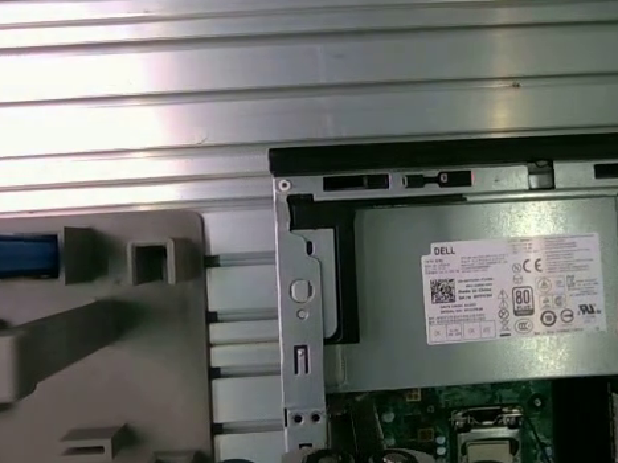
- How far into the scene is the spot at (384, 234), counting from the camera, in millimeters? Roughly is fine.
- ~219 millimeters
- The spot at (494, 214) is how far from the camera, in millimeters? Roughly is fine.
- ~219 millimeters
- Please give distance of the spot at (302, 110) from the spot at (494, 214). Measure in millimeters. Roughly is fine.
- ~198 millimeters
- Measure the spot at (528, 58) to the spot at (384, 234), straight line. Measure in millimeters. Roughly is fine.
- ~245 millimeters
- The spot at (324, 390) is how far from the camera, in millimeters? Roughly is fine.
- ~215 millimeters
